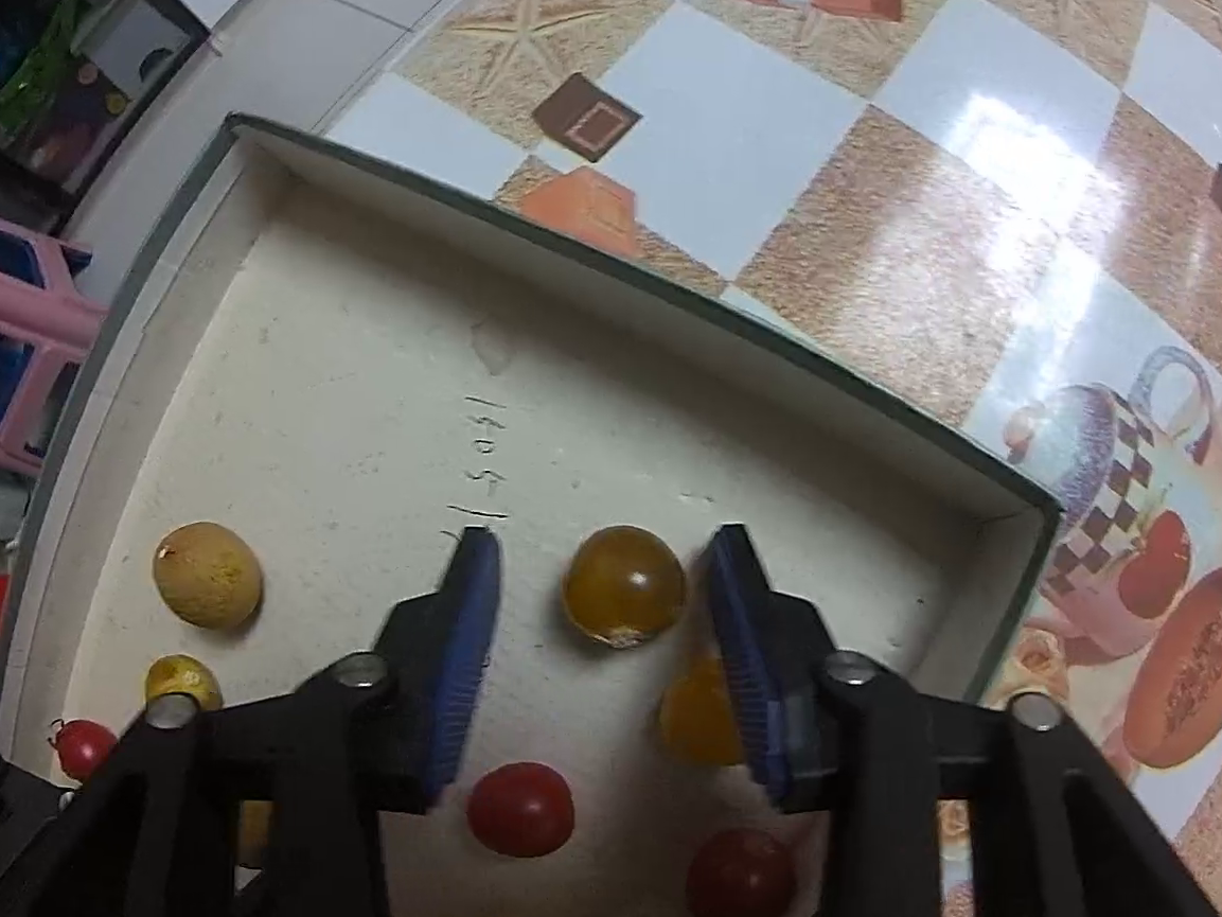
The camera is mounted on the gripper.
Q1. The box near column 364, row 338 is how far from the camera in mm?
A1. Approx. 152 mm.

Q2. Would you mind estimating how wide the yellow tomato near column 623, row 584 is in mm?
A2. Approx. 23 mm.

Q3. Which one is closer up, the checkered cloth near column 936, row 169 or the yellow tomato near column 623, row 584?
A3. The yellow tomato.

